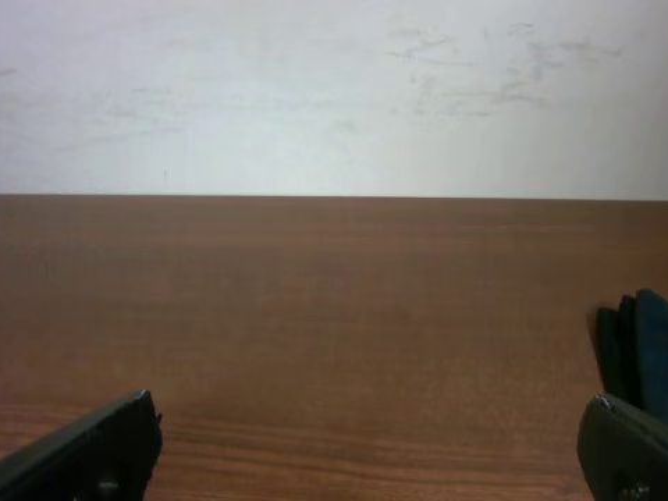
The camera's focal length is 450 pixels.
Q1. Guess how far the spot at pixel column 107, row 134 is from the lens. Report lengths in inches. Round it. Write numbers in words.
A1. twenty-six inches

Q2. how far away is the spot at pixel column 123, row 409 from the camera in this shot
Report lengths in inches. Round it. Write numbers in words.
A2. three inches

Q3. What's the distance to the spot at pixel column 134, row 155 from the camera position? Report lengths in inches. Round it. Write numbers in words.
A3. twenty-six inches

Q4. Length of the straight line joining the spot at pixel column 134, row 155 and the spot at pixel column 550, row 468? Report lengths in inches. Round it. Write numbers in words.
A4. twenty-five inches

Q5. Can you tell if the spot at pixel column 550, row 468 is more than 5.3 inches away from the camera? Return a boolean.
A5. true

